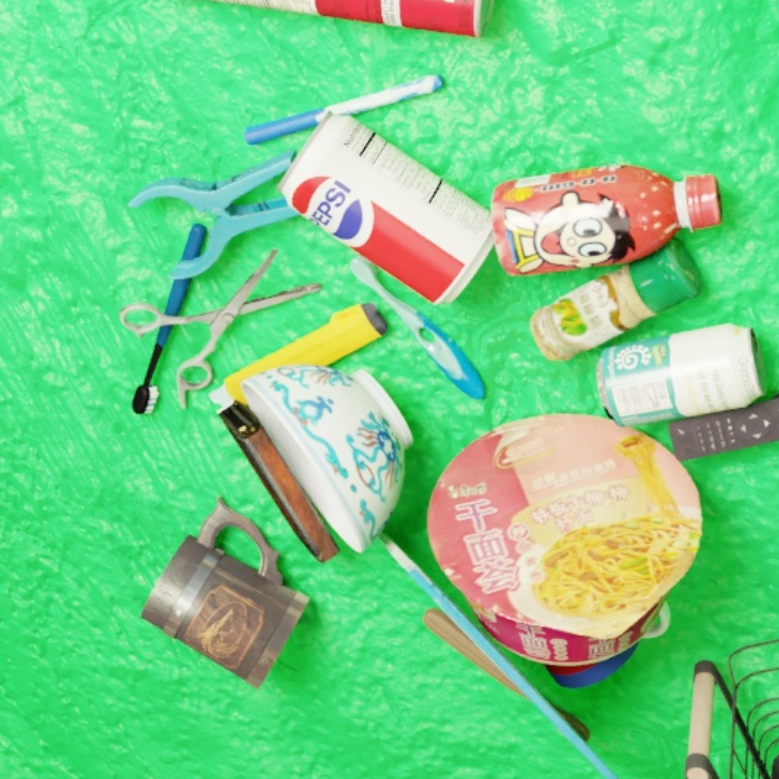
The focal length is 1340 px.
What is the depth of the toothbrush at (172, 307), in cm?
97.6
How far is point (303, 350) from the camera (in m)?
0.96
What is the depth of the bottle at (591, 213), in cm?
83.5
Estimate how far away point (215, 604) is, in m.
1.01
